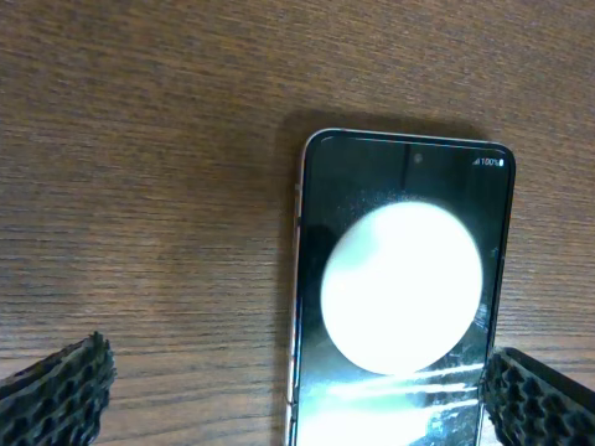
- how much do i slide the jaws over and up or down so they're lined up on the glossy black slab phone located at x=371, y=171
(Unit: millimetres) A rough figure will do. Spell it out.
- Twenty millimetres to the right / thirty-three millimetres up.
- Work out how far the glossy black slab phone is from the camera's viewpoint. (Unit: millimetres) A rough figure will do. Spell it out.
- One hundred twenty millimetres.
